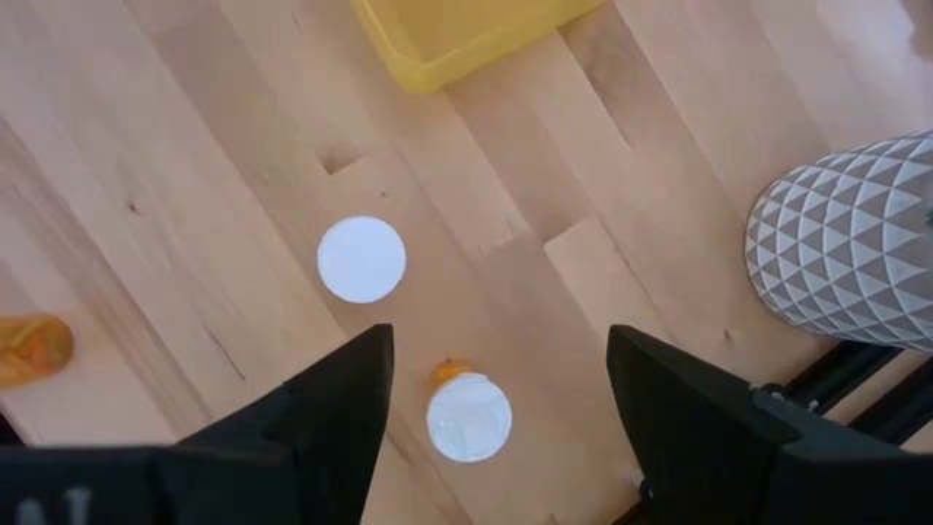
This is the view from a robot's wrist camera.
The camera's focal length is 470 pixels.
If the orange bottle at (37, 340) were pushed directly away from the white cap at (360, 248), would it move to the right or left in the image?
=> left
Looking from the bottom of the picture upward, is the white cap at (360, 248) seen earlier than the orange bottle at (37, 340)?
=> no
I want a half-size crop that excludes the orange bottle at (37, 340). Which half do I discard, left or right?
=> left
